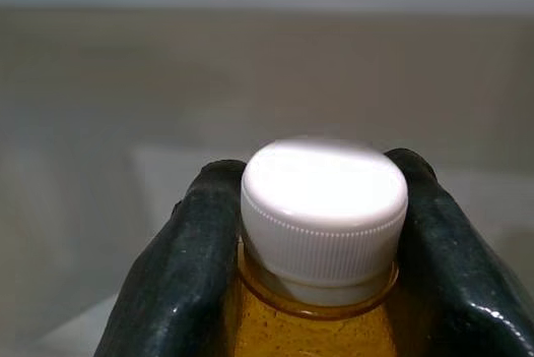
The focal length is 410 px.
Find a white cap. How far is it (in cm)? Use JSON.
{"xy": [323, 206], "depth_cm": 6.2}
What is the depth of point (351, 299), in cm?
6.5
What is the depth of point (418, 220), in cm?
6.7
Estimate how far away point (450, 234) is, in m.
0.063
